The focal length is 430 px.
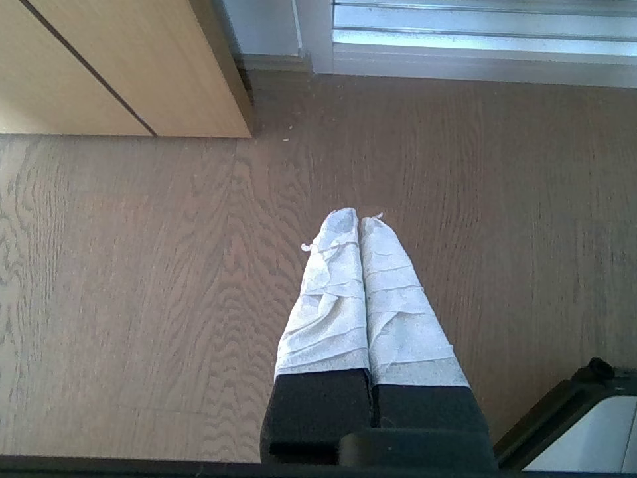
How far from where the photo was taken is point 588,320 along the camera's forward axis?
622mm

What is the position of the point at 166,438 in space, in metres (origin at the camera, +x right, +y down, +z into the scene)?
(-0.216, 0.284, 0.603)

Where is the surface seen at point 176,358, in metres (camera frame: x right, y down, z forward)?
(-0.208, 0.175, 0.625)

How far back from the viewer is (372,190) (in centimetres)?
67.1

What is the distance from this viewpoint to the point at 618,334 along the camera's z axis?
24.28 inches

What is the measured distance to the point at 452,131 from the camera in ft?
2.255

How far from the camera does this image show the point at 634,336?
61.5 centimetres

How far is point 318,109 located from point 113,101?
305 millimetres

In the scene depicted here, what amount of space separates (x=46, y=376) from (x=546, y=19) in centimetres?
90.6

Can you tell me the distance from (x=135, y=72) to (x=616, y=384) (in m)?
0.587

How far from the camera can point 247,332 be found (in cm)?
63.1

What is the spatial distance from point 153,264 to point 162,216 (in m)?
0.077

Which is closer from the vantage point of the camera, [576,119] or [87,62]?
[87,62]

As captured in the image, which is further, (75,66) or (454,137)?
(454,137)

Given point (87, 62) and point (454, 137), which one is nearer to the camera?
point (87, 62)

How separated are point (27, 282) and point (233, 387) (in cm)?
35.8

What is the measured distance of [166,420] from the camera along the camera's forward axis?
0.607m

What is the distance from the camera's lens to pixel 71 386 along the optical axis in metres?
0.619

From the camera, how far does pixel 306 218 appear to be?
665mm

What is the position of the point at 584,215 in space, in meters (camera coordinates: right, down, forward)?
(0.402, -0.036, 0.653)

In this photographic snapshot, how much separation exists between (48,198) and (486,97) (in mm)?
720
